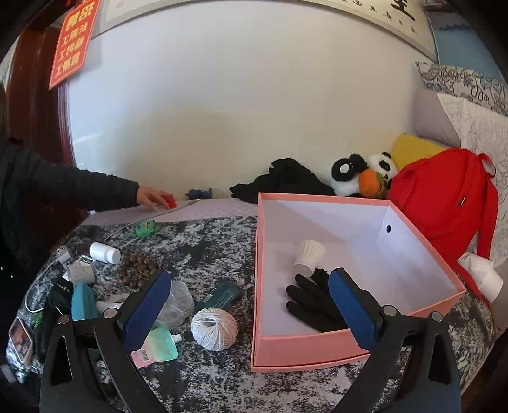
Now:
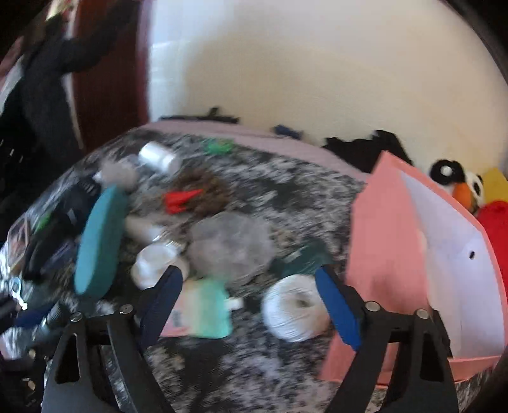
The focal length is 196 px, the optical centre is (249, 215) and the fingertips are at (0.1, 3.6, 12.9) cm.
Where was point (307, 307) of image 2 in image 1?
[212, 326]
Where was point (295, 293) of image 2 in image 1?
[203, 319]
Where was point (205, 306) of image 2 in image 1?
[160, 343]
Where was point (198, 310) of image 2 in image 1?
[156, 347]
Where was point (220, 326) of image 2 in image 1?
[172, 352]
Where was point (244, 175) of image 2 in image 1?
[167, 248]
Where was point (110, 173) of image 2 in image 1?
[74, 272]
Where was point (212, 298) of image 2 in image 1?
[163, 338]
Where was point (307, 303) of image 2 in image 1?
[212, 324]
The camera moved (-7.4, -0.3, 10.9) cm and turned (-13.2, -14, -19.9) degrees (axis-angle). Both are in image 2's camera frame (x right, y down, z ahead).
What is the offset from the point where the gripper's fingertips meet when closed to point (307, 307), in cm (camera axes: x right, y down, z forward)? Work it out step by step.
In image 1: (212, 326)
Lens distortion: too large to triangulate
Estimated depth ≈ 14.3 cm
Right of the camera ≈ 4.7 cm
Down from the camera ≈ 7.5 cm
Offset = (right, down, depth) − fingertips = (4.7, 7.5, 14.3) − (0.1, 3.6, 12.9) = (4.6, 3.9, 1.4) cm
If I closed now, would that point be between the fingertips? no
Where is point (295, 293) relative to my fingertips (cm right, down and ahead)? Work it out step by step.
In image 1: (203, 319)
Lens distortion: too large to triangulate
Estimated depth ≈ 15.3 cm
Right of the camera ≈ 3.9 cm
Down from the camera ≈ 6.5 cm
Offset = (right, down, depth) − fingertips = (3.9, 6.5, 15.3) − (0.1, 3.6, 12.9) = (3.8, 2.9, 2.4) cm
If I closed now, would that point be between the fingertips? no
